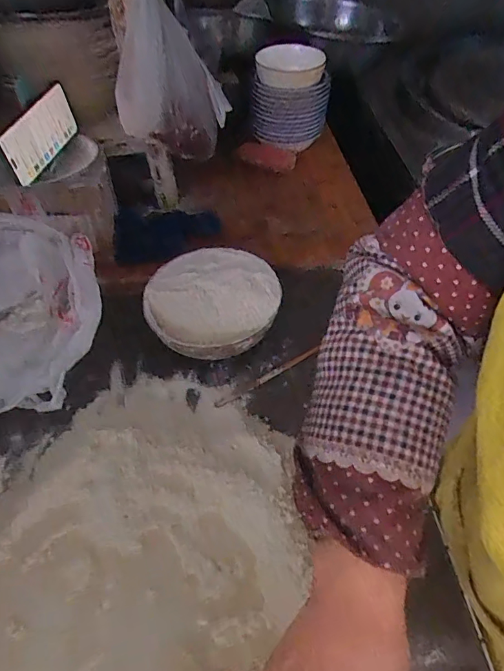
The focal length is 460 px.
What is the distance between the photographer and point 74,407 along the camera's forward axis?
0.58m

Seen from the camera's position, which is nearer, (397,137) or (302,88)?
(302,88)

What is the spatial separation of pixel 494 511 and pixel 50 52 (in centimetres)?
69.4

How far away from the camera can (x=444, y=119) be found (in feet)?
4.94

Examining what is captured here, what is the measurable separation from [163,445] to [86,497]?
0.10 meters

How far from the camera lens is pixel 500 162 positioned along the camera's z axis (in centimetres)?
25.9

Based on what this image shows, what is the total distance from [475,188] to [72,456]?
18.91 inches

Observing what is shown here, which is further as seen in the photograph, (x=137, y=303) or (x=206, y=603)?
(x=137, y=303)

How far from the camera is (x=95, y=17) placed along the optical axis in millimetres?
556

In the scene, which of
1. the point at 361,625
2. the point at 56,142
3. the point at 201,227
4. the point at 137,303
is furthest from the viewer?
the point at 201,227

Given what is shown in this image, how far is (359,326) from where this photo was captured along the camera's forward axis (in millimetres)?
319

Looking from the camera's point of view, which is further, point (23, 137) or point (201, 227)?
point (201, 227)

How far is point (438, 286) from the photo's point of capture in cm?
30.4

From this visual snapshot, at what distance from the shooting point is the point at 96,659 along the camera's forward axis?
0.41 metres

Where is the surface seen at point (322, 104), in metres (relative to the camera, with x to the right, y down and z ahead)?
(0.144, -0.470, 0.935)

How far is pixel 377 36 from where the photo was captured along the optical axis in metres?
1.32

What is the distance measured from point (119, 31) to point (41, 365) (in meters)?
0.46

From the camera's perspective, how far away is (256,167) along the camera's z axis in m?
0.90

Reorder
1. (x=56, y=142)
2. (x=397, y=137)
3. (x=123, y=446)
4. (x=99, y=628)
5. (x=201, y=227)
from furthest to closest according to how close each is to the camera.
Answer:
(x=397, y=137) → (x=201, y=227) → (x=56, y=142) → (x=123, y=446) → (x=99, y=628)

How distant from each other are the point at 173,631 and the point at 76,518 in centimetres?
15.5

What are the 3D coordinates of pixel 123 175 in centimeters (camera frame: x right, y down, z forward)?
(-21.8, -27.0, 77.8)

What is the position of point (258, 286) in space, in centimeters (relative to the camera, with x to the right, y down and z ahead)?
(0.8, -6.7, 63.7)

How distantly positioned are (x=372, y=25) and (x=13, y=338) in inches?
51.39
